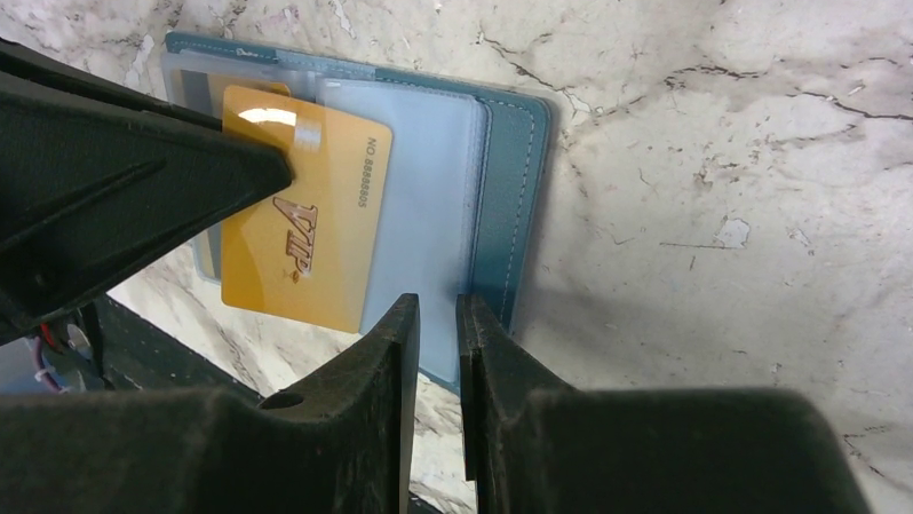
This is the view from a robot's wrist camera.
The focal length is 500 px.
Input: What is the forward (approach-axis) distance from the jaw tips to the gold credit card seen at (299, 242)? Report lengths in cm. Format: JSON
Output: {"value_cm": 3.0}
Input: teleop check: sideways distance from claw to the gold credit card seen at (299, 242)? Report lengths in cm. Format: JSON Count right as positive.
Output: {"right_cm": -5.0}
